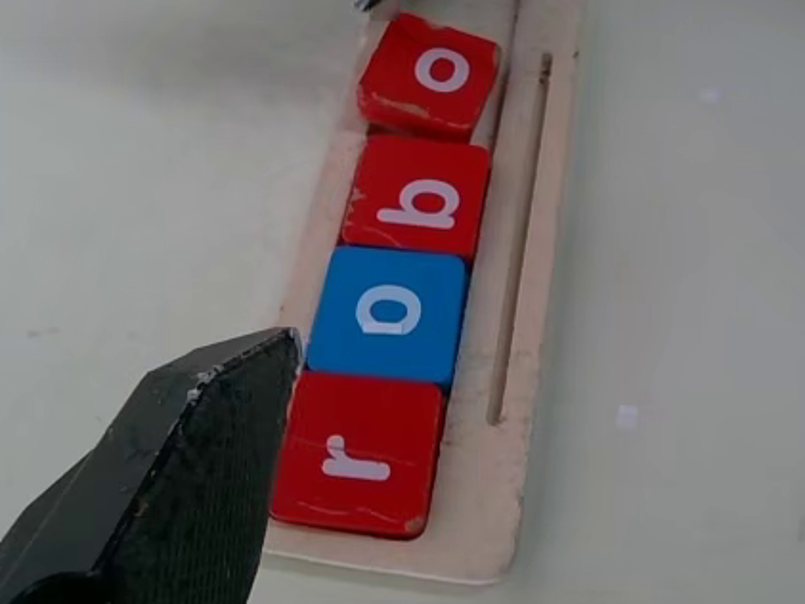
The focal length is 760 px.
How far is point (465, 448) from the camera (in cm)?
16.1
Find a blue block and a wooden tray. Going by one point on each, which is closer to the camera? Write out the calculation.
Blue block: at (387, 323), depth ~ 16.6 cm
Wooden tray: at (526, 10), depth ~ 21.6 cm
Depths: 16.6 < 21.6
Closer: blue block
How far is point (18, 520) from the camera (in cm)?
6.3
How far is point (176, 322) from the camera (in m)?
0.17
